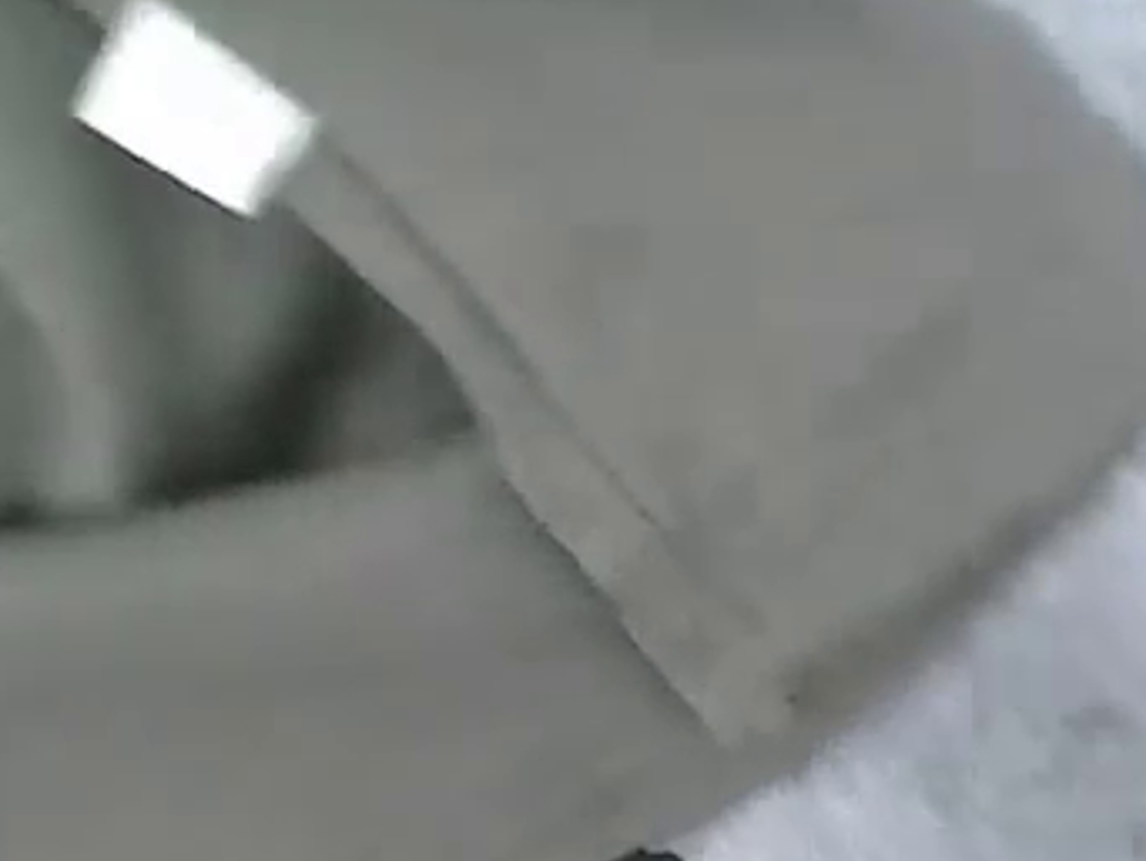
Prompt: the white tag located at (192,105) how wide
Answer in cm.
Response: 1.4

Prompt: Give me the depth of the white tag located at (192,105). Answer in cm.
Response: 14.3

